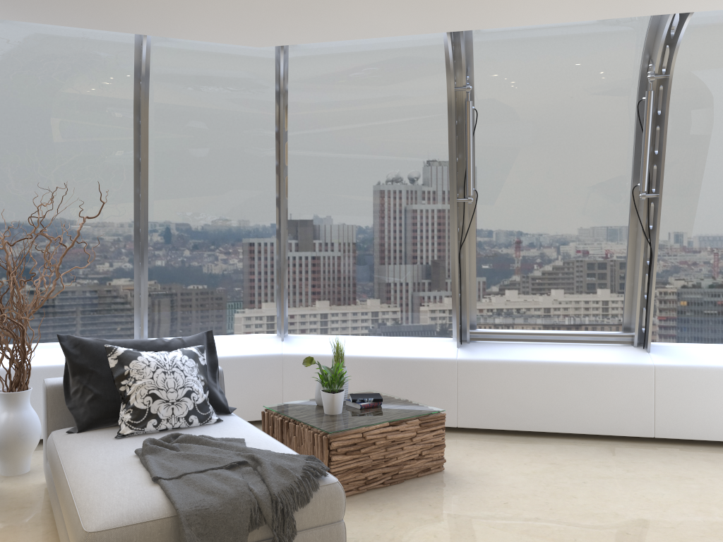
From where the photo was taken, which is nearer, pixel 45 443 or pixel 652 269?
pixel 45 443

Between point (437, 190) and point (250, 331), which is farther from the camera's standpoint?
point (250, 331)

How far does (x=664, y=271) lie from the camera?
5.21m

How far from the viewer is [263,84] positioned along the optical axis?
5279 mm

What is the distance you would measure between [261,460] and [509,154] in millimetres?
3375

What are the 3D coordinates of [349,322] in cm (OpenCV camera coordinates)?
(-12, 49, 594)

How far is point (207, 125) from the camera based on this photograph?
5.30 metres

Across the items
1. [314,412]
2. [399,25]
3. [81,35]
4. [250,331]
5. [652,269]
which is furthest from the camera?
[250,331]

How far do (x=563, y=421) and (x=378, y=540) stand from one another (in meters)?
2.40

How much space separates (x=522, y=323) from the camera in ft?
18.4

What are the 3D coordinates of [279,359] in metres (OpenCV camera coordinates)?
(-0.73, 0.79, 5.57)

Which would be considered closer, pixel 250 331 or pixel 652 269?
pixel 652 269

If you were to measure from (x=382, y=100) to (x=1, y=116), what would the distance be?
2.97 m

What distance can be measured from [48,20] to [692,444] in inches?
215

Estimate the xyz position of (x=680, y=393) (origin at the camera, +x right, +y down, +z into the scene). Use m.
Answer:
(2.49, 0.96, 4.89)

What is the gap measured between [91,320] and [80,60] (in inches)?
85.6

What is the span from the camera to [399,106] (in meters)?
5.24

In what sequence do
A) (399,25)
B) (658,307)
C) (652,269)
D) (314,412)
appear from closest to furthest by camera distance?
1. (399,25)
2. (314,412)
3. (652,269)
4. (658,307)

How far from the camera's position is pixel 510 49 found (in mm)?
4789

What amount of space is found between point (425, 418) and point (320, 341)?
179 cm

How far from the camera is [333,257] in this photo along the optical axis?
5778 mm

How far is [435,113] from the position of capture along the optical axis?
521 cm

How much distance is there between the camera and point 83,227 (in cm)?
523
